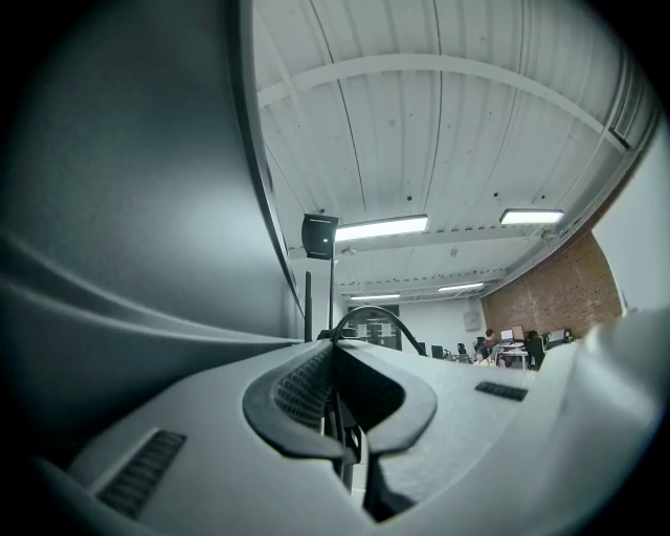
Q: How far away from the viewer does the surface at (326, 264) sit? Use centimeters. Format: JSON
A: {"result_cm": 317.8}
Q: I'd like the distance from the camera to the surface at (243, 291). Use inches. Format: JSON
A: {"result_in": 4.2}
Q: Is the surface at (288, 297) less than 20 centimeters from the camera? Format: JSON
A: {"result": false}
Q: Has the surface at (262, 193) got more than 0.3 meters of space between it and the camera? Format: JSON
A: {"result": false}
